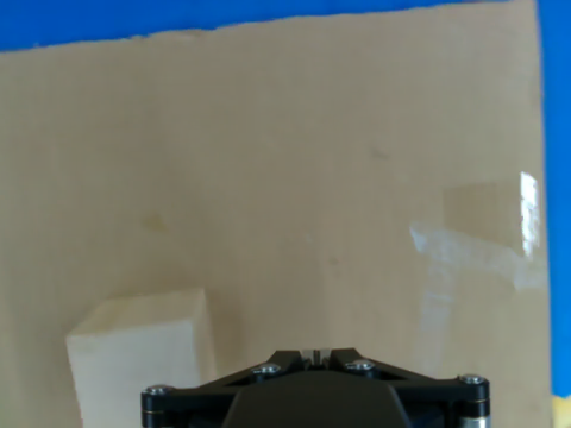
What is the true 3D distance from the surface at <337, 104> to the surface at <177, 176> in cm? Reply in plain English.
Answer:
Around 10.2 cm.
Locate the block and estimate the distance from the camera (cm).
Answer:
<143, 356>, 26.4 cm
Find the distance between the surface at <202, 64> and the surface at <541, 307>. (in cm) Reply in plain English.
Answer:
25.9 cm
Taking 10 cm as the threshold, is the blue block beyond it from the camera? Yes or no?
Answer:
This photo doesn't show any blue block.
